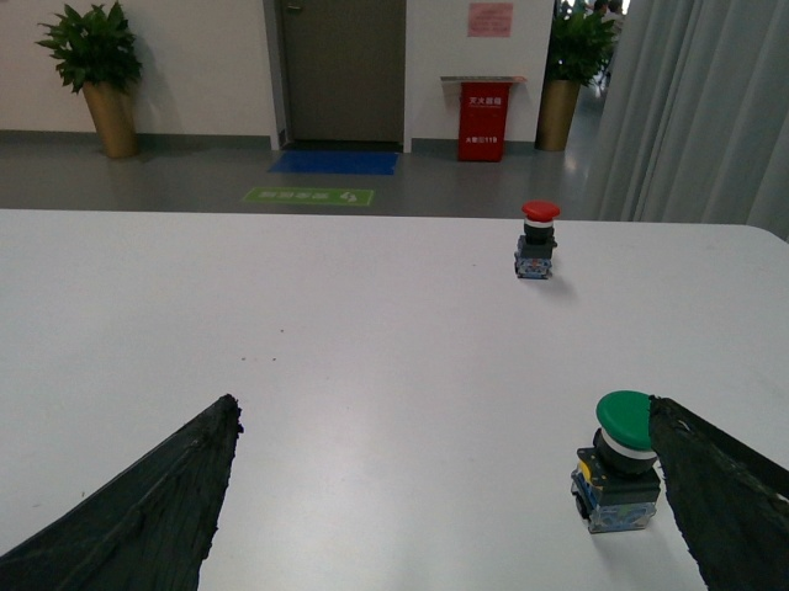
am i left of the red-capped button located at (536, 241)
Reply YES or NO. YES
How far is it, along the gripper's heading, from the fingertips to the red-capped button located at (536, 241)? In the gripper's forward direction, the gap from the tips to the red-capped button located at (536, 241) measures 38.4 centimeters.
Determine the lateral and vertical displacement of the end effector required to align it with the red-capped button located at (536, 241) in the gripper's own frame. To center the red-capped button located at (536, 241) on the tool axis, the gripper moves 13.3 centimeters right and 12.6 centimeters down.
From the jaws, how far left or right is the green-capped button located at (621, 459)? The TCP must translate sideways to align with the green-capped button located at (621, 459), by 10.2 centimeters right.
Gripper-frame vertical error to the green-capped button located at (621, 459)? The gripper's vertical error to the green-capped button located at (621, 459), expressed in its own frame, is 11.6 centimeters down.
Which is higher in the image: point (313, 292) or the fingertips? Point (313, 292) is higher in the image.
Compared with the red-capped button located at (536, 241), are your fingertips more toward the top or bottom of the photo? The fingertips are closer to the bottom edge than the red-capped button located at (536, 241).
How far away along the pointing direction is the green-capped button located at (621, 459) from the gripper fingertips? The forward distance from the fingertips along the approach axis to the green-capped button located at (621, 459) is 9.1 centimeters.
